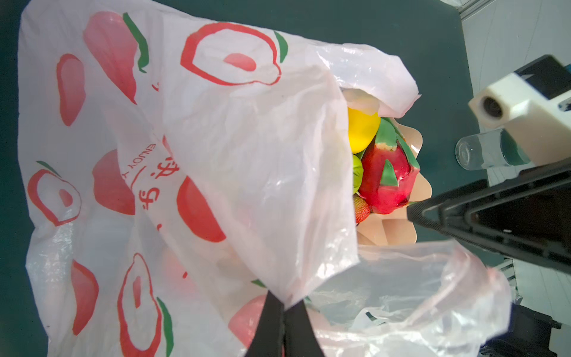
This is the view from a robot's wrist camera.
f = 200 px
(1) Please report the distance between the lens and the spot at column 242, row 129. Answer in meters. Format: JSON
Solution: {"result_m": 0.093}
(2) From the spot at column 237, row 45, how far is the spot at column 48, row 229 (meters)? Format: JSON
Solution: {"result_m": 0.228}
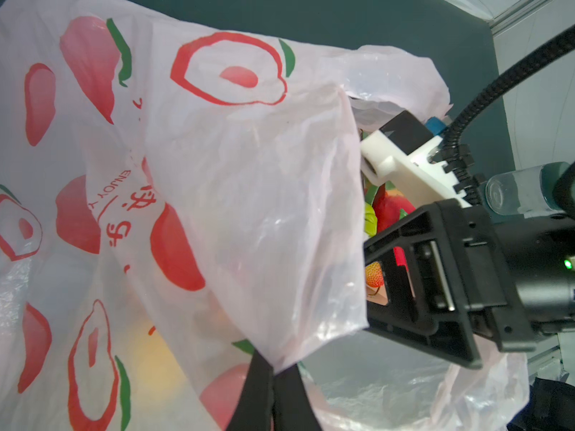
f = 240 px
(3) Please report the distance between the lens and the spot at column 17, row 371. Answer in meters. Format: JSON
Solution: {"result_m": 0.188}
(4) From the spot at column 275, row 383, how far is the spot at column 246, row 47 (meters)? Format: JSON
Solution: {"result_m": 0.153}
